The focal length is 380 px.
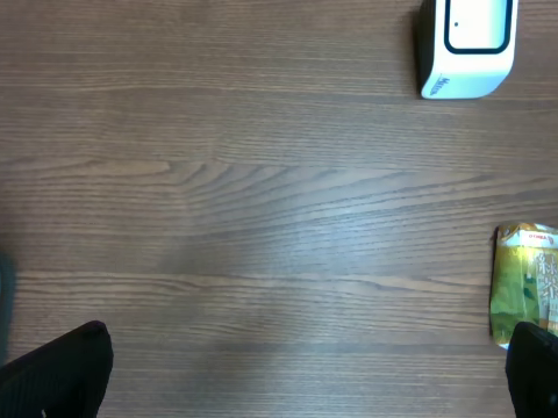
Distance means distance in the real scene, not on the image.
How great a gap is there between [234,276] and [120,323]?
12.6 cm

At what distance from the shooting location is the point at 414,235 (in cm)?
41.6

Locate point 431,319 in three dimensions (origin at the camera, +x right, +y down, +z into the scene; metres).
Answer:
(0.168, 0.122, 0.403)

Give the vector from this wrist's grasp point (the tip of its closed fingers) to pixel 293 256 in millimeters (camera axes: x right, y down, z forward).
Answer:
(11, 17, 316)

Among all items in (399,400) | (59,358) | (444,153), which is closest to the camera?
(59,358)

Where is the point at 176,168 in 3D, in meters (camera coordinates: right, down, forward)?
(-0.113, -0.044, 0.424)

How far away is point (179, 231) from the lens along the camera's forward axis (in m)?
0.41

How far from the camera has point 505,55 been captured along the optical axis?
381 millimetres

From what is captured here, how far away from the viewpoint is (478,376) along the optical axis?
39.4 cm

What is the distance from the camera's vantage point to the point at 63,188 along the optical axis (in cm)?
42.0

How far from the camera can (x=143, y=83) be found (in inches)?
17.28

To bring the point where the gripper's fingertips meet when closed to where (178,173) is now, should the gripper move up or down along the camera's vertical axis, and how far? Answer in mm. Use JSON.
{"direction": "up", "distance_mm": 73}

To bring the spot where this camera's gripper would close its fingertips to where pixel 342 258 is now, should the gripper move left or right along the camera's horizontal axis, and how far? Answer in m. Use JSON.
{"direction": "right", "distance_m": 0.065}

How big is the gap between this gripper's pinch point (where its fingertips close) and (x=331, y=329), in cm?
32.4

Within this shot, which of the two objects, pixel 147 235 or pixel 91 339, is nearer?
pixel 91 339

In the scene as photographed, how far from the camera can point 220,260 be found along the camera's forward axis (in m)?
0.41

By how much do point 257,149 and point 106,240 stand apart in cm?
19.0

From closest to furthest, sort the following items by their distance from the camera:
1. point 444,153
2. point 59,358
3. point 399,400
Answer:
point 59,358, point 399,400, point 444,153

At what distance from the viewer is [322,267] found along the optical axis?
0.41 metres

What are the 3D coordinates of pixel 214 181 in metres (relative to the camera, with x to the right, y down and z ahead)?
(-0.070, -0.030, 0.423)

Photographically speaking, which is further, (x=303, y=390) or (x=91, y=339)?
(x=303, y=390)

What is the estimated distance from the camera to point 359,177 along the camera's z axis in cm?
42.5

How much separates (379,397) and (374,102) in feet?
1.08

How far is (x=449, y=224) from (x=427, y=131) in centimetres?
11.2

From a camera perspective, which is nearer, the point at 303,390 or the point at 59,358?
the point at 59,358

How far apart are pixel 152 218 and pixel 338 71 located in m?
0.27

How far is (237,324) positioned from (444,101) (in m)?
0.35
